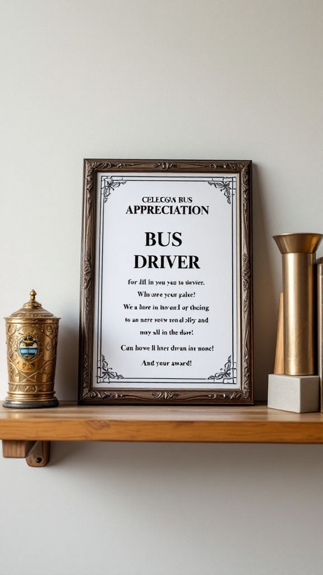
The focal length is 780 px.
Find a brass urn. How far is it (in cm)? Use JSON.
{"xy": [31, 356], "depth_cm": 110.8}
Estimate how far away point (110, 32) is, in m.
1.25
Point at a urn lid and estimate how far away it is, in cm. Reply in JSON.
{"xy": [32, 310], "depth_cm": 112.8}
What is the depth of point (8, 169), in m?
1.24
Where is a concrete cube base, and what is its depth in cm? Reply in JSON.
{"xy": [294, 392], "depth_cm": 107.6}
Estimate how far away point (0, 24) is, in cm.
125.1
